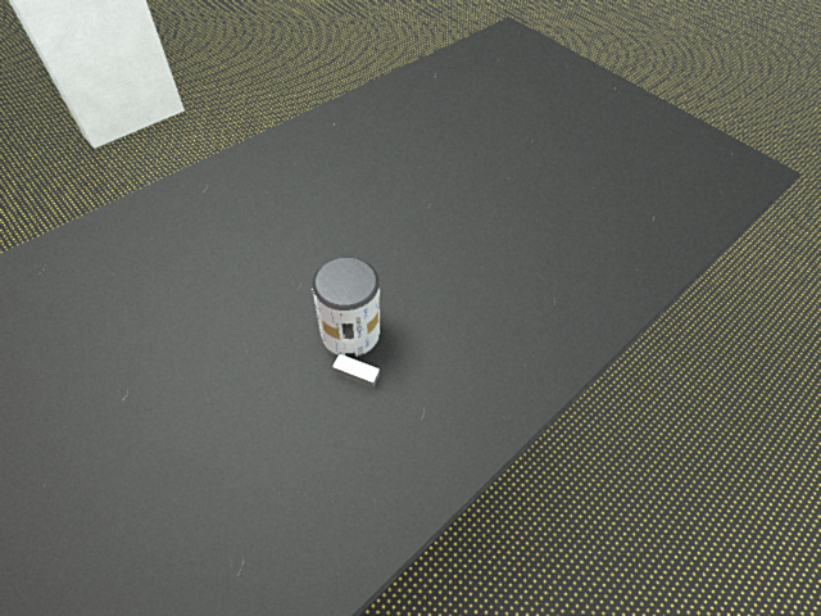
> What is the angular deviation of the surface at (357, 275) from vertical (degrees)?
90 degrees
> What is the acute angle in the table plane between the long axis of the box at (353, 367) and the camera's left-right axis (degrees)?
22 degrees
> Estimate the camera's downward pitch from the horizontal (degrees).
55 degrees
